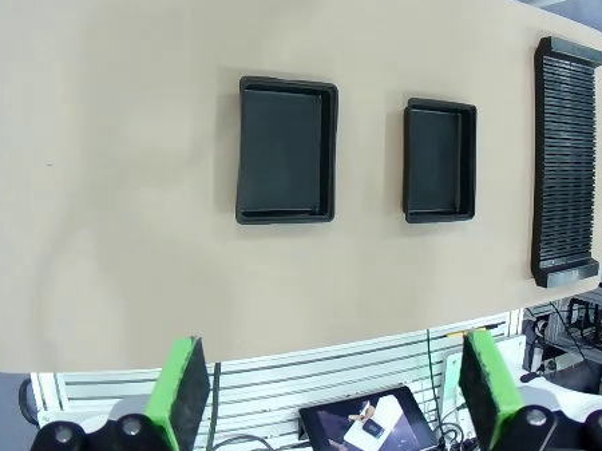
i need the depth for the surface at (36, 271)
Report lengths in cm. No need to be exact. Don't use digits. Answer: Fifty-five centimetres
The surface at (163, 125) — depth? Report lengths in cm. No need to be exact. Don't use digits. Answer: Fifty-nine centimetres
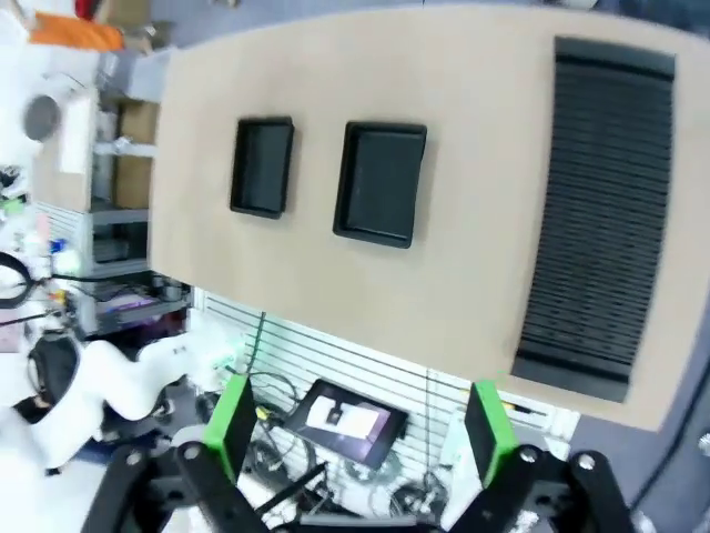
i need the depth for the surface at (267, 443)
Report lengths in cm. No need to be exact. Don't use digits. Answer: One hundred eight centimetres
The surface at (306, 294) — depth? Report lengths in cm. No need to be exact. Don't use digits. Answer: Seventy-four centimetres
